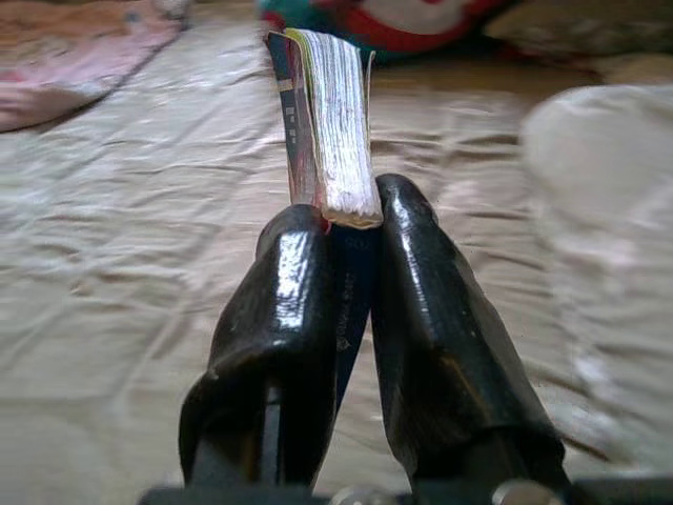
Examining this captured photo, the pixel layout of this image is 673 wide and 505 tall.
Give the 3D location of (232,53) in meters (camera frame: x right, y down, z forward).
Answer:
(-0.241, -0.470, 1.004)

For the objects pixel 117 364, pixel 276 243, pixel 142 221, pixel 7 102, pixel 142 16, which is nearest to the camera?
pixel 276 243

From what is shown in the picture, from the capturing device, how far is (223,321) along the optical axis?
0.07 m

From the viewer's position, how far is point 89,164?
690 mm

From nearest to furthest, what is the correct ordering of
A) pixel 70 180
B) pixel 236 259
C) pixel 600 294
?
pixel 600 294 < pixel 236 259 < pixel 70 180

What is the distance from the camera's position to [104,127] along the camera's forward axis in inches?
31.11

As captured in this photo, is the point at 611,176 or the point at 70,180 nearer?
the point at 611,176

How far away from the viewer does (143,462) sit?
0.33 m

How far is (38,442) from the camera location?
1.144 feet

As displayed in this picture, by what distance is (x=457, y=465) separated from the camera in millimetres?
70

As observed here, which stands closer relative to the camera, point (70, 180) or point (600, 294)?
point (600, 294)

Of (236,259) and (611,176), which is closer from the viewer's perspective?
(611,176)

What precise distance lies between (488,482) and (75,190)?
713 millimetres

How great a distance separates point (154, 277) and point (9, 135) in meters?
0.57

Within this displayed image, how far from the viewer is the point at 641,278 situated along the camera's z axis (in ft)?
1.03

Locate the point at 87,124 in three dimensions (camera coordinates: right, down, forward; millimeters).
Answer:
(-472, -238, 803)

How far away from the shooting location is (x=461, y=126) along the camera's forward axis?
2.200 feet

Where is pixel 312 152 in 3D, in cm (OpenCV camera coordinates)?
(-0.5, -2.2, 9.7)

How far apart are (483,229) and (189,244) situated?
36.0 cm

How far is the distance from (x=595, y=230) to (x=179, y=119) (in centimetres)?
70.7

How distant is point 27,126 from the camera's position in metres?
0.81

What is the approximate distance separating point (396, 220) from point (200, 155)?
663mm
